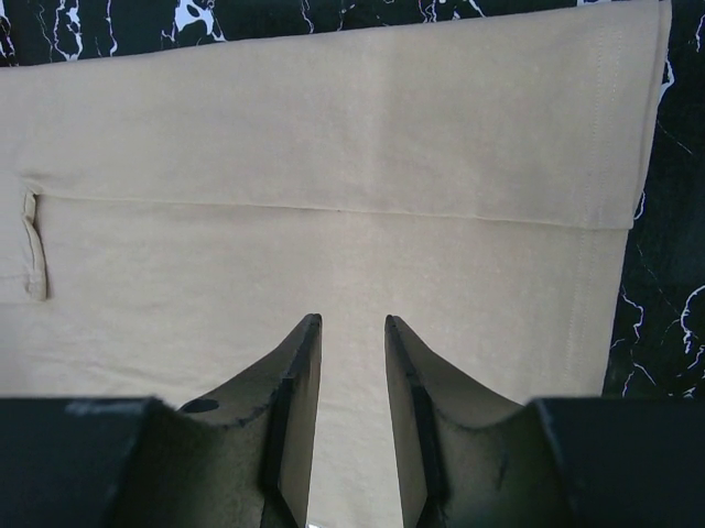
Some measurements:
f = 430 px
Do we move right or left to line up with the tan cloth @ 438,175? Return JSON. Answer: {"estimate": "right"}
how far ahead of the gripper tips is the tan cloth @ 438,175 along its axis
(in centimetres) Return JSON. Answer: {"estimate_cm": 11.6}
